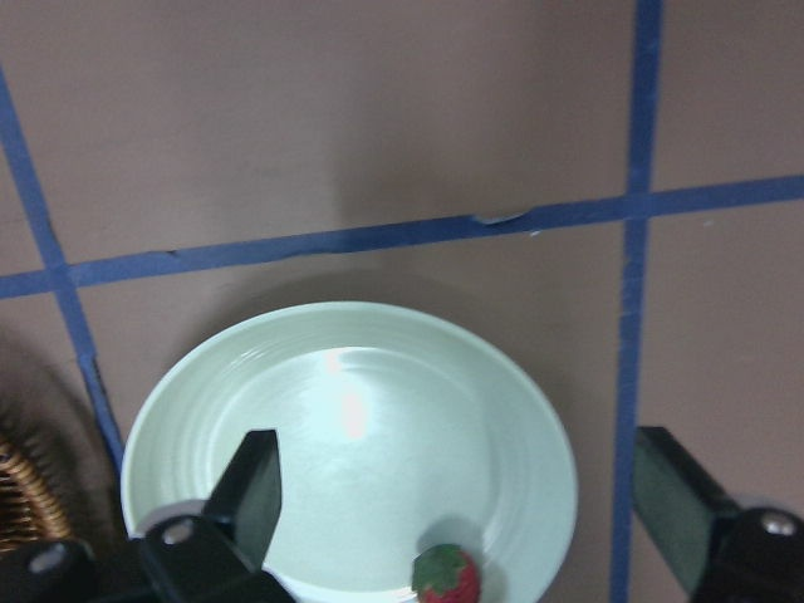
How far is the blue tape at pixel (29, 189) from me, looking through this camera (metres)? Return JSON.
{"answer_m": 0.231}
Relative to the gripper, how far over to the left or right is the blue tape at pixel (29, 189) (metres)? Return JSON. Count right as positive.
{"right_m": -0.164}
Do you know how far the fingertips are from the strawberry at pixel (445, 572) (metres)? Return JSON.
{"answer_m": 0.137}
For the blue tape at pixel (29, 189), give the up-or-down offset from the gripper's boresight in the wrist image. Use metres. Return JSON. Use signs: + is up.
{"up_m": 0.066}
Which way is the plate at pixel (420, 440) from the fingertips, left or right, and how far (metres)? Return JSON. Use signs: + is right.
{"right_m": -0.010}
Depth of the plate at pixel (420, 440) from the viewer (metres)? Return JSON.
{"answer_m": 0.262}
